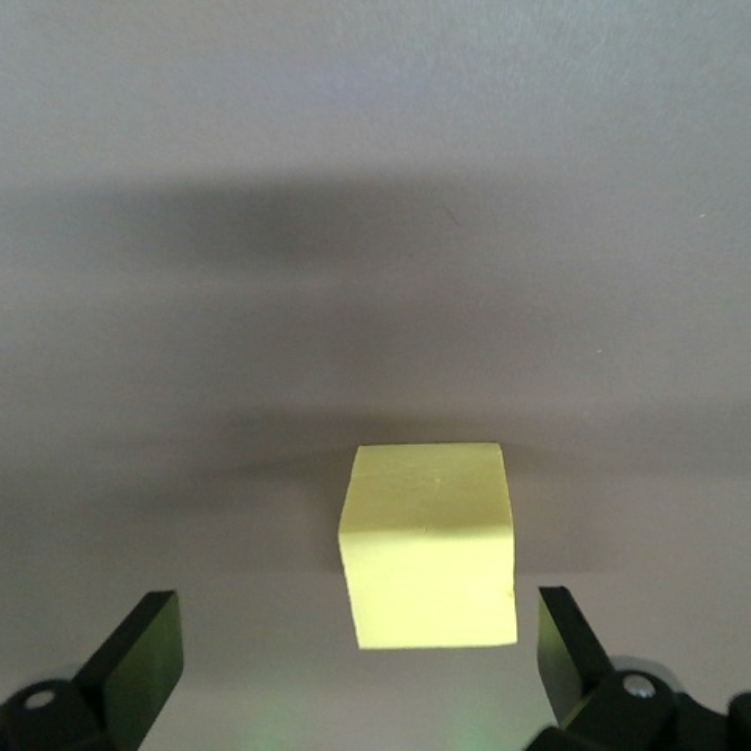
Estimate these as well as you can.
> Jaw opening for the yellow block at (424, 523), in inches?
~2.4 inches
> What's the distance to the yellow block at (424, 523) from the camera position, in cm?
~21.8 centimeters
